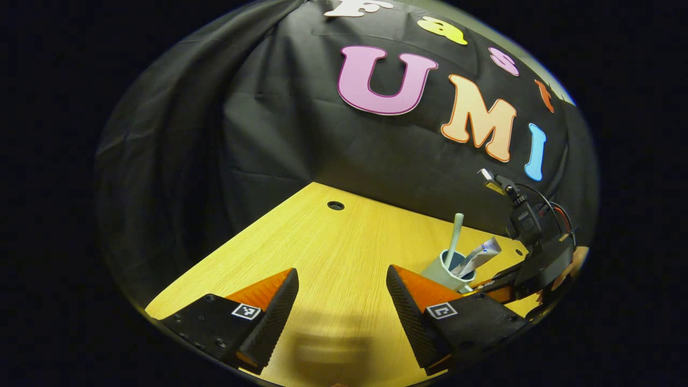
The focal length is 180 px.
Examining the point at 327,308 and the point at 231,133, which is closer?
the point at 327,308

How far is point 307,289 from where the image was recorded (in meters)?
0.231

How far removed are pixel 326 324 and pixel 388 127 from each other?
581mm

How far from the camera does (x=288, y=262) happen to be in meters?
0.277

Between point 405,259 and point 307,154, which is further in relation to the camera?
point 307,154

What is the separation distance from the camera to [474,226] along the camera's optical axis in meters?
0.577

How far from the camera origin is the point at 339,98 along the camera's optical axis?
1.556 ft

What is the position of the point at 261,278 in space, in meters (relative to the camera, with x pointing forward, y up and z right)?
(0.221, -0.146, -0.130)

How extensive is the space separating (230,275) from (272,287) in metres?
0.173

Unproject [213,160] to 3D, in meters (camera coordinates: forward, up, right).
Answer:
(0.512, 0.161, -0.505)

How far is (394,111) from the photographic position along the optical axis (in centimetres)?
46.4

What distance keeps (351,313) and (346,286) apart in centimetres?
5.8

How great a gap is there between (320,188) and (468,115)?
2.034 feet

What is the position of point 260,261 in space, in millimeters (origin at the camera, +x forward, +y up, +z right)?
(256, -127, -144)

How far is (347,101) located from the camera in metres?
0.475

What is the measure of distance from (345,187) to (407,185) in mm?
222

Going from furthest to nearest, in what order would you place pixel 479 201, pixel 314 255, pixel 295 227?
1. pixel 479 201
2. pixel 295 227
3. pixel 314 255

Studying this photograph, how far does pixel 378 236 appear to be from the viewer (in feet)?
1.401

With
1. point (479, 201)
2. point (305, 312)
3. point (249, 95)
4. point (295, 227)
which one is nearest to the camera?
point (305, 312)

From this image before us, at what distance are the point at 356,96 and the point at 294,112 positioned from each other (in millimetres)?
211

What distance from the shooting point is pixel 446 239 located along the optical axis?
47.4 centimetres

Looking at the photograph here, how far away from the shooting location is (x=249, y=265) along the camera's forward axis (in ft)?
0.780

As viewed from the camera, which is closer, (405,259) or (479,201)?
(405,259)
